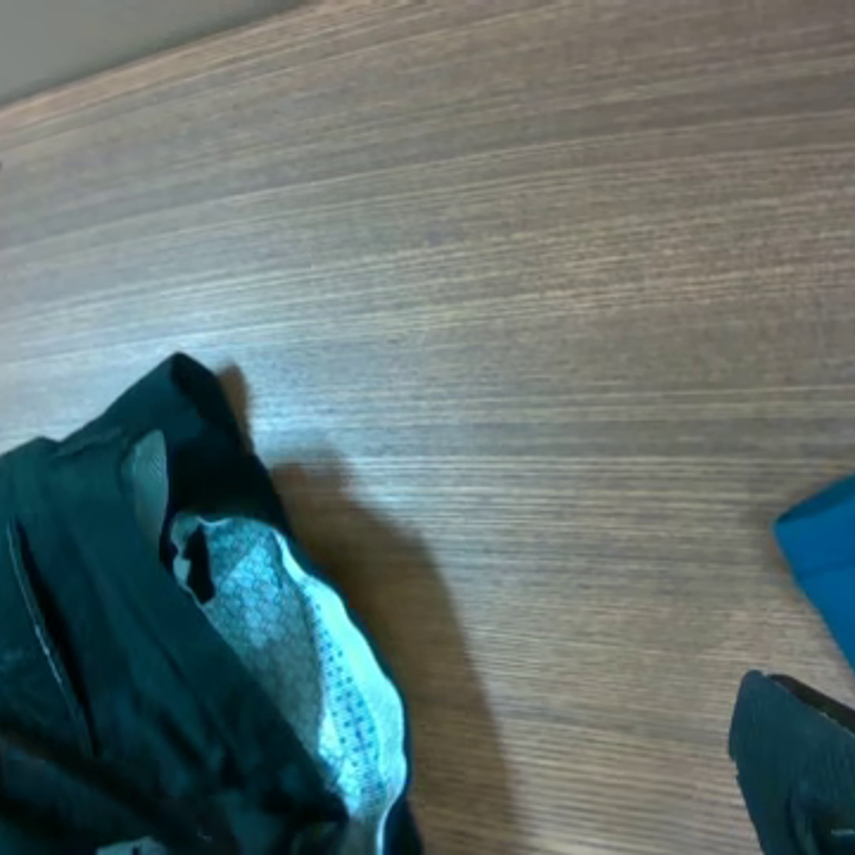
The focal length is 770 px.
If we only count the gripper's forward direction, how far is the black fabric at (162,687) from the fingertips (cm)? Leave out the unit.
13.5

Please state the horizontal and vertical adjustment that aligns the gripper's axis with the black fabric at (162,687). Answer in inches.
3.0 to the left; 4.9 down

